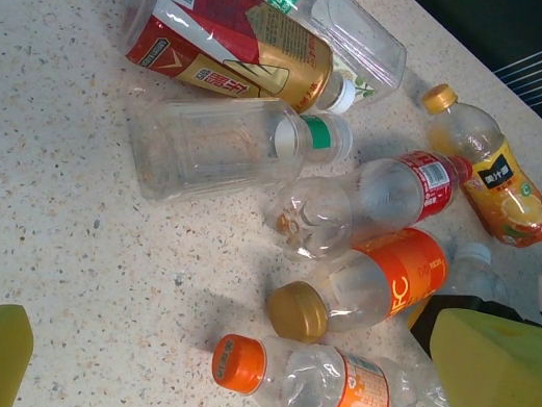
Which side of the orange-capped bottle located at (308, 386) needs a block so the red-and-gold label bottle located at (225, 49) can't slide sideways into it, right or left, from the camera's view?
left

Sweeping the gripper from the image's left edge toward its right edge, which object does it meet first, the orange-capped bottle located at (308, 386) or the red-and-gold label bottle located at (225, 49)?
the red-and-gold label bottle

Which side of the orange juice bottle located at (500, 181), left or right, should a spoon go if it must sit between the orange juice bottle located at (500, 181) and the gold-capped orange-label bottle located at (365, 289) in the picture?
left

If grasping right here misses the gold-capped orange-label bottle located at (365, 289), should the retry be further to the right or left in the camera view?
right

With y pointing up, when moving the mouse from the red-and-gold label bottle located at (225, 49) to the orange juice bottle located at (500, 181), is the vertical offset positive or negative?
negative

